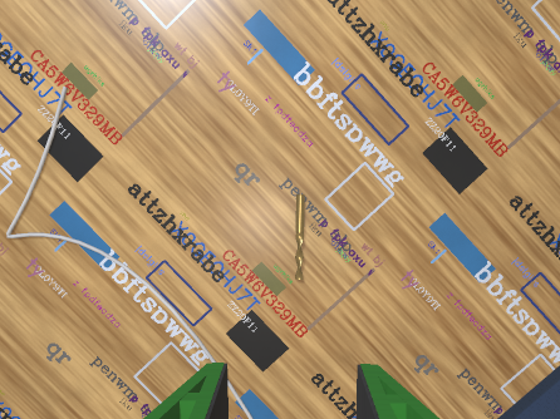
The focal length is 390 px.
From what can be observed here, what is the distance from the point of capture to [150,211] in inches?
12.72

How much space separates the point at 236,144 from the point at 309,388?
214mm

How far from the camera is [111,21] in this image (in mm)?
312

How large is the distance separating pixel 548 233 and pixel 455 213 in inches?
3.09

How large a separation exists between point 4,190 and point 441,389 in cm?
40.0

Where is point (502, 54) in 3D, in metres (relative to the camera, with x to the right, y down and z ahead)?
(0.176, -0.123, 0.313)

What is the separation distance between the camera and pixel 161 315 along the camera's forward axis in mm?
330

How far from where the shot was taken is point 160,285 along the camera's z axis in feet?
1.075

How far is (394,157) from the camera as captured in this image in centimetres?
31.9

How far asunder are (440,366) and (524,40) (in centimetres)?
27.4

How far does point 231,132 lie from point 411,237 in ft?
0.558

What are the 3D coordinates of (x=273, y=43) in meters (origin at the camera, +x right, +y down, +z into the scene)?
(-0.006, -0.132, 0.313)

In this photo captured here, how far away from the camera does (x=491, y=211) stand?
322mm

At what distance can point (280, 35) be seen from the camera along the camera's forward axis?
312 mm

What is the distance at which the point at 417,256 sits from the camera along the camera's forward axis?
32.5cm

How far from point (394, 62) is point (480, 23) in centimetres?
7.3

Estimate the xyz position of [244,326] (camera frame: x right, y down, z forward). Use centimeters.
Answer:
(-3.0, 9.9, 33.0)

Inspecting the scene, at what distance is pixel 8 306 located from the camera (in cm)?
32.9
